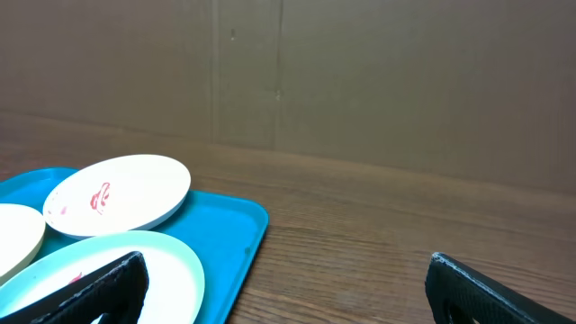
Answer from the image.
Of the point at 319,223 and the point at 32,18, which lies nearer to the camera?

The point at 319,223 sits closer.

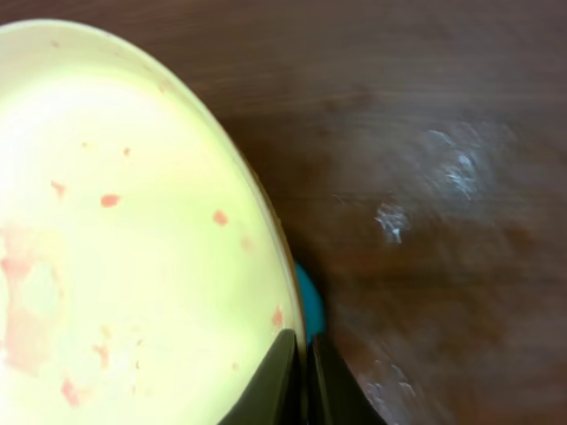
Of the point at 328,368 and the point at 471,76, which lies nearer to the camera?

The point at 328,368 sits closer.

